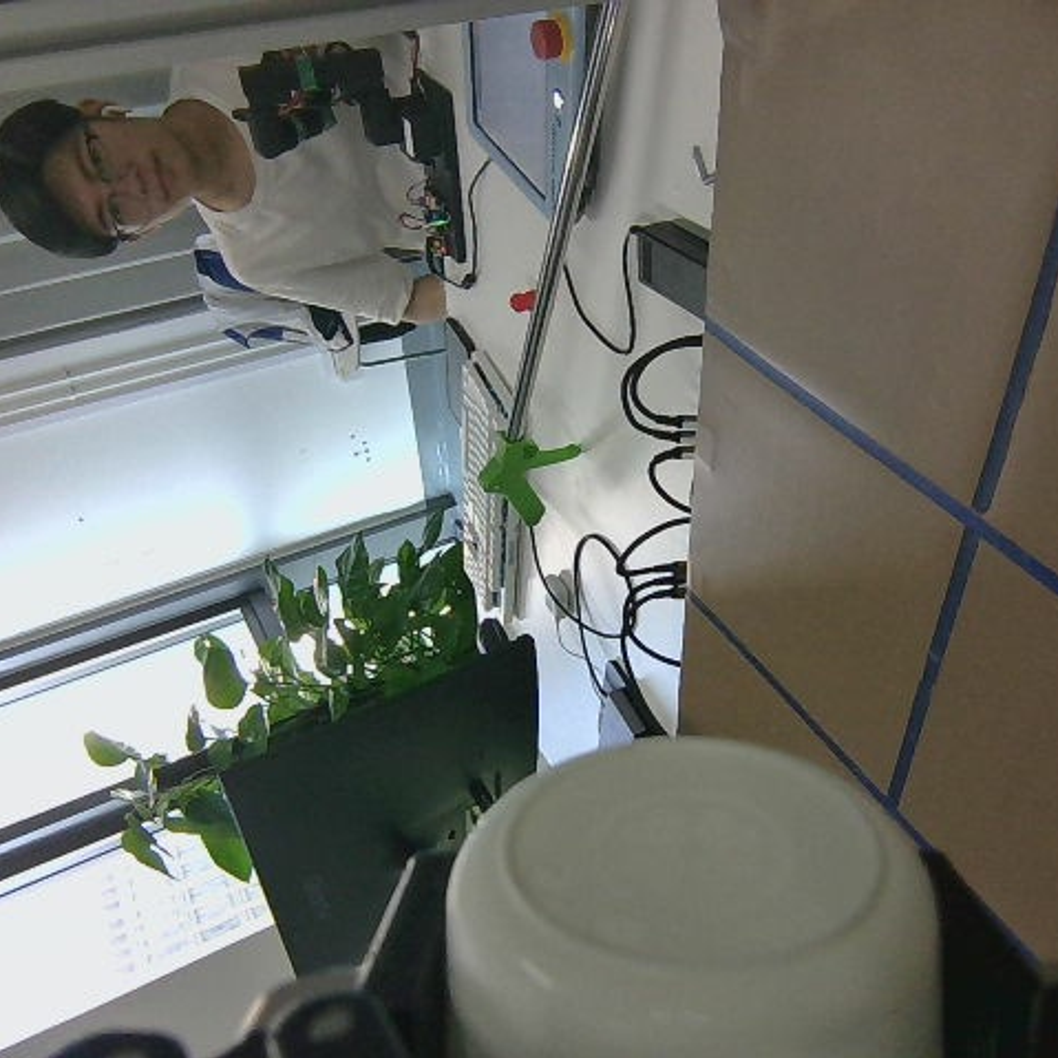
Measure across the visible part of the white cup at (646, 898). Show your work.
Actual span ≈ 6.3 cm
Opposite edges: (449, 898), (933, 898)
Apparent span = 933 - 449 = 484 px
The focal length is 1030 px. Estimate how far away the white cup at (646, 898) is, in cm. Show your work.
Distance = focal length · actual span / apparent span = 1030 · 6.3 / 484 = 13.4 cm
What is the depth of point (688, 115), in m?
0.74
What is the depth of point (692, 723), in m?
0.91
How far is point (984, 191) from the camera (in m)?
0.45
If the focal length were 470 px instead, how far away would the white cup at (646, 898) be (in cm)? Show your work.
Distance = focal length · actual span / apparent span = 470 · 6.3 / 484 = 6.1 cm
